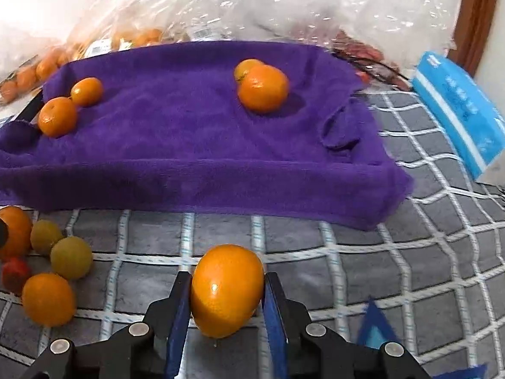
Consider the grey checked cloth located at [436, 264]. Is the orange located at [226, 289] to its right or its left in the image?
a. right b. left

b. left

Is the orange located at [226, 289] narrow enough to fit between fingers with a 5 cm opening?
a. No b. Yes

b. Yes

